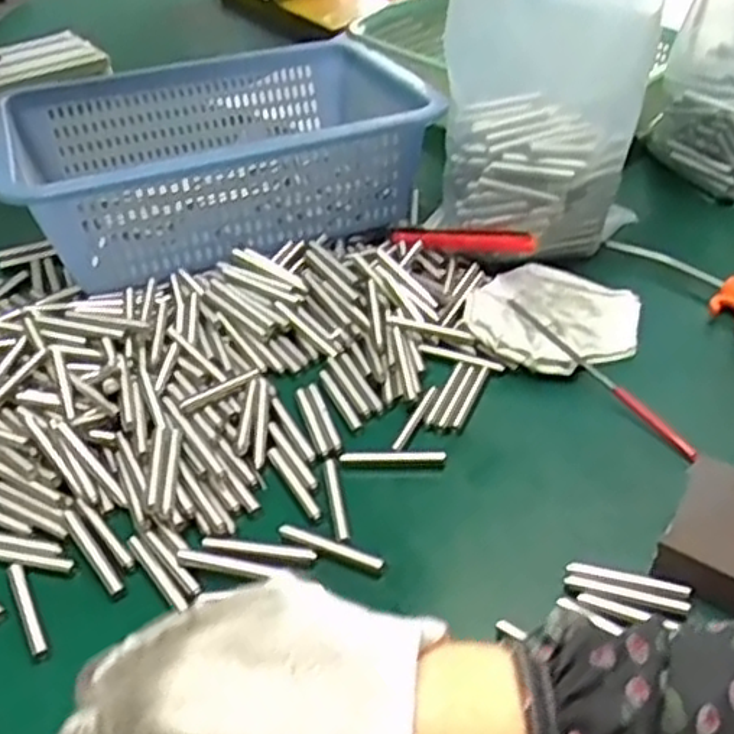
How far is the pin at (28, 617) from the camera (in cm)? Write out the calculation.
Edges: (13, 563), (42, 658)
Actual span ≈ 4.7 cm
Span in the image = √((42 − 13)² + (658 − 563)²) = 99 px
Focal length ≈ 880 px
Depth = focal length × actual span ÷ span in the image = 880 × 4.7 ÷ 99 = 41.8 cm
